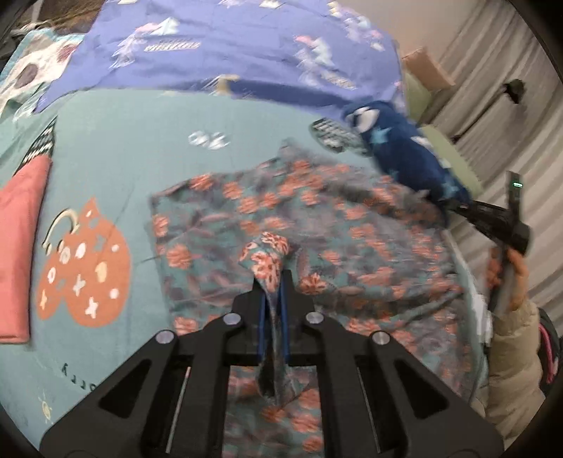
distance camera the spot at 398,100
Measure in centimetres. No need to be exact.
Around 84 centimetres.
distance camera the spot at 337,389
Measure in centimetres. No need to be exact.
Around 4 centimetres.
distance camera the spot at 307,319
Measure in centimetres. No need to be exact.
Around 7 centimetres.
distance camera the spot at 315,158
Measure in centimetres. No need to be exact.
Around 27 centimetres.
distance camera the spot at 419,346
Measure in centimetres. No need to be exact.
Around 18 centimetres.
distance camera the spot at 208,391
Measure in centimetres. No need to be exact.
Around 4 centimetres.
